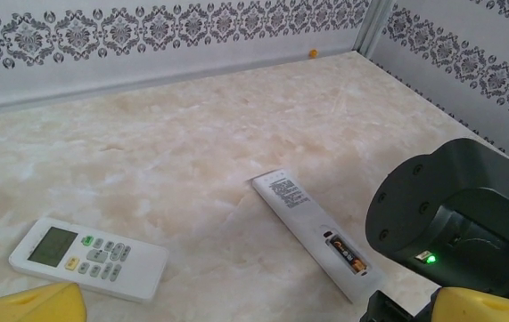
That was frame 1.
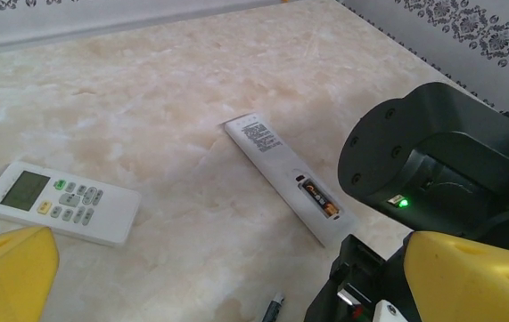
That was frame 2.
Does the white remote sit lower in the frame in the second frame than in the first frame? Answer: No.
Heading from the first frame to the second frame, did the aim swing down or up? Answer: Down.
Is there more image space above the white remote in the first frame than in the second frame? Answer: Yes.
